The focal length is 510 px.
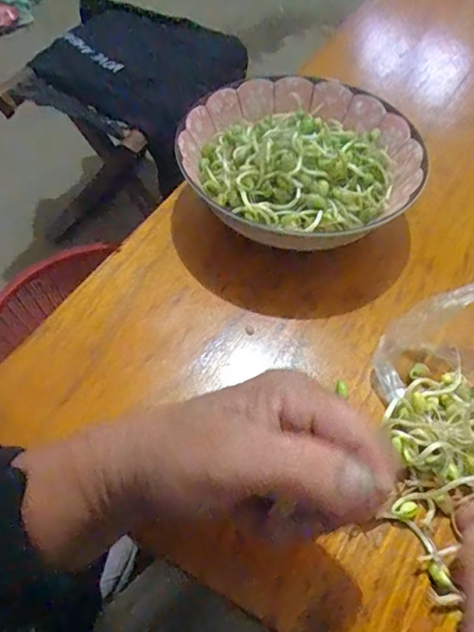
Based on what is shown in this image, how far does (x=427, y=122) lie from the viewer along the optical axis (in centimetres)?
46.6

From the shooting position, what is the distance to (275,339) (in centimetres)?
32.1

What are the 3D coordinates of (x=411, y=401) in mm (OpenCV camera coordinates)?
(97, 48, 282)

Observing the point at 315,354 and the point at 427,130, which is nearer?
the point at 315,354

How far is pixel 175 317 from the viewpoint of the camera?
32.8cm

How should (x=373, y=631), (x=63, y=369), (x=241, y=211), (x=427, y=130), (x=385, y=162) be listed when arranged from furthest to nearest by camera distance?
(x=427, y=130) → (x=385, y=162) → (x=241, y=211) → (x=63, y=369) → (x=373, y=631)

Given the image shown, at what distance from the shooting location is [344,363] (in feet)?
1.03

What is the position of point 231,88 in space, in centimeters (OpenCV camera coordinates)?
(-0.4, -17.8, 39.5)

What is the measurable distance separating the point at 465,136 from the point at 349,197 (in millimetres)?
185

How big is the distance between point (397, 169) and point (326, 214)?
0.255ft

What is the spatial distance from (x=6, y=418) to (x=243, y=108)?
288 millimetres

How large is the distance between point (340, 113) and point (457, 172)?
0.11 metres

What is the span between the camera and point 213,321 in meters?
0.33

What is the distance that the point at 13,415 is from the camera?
28.2 centimetres

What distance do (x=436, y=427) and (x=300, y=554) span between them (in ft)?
0.31

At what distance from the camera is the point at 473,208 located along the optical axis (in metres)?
0.40

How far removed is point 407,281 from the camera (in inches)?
13.87

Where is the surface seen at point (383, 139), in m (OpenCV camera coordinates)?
(0.111, -0.135, 0.385)

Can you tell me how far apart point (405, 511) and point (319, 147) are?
237 millimetres

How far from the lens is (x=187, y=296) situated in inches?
13.27

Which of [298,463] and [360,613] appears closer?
[298,463]

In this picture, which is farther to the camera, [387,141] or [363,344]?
[387,141]

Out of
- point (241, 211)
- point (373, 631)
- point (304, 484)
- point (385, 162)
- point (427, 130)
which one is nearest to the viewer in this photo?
point (304, 484)
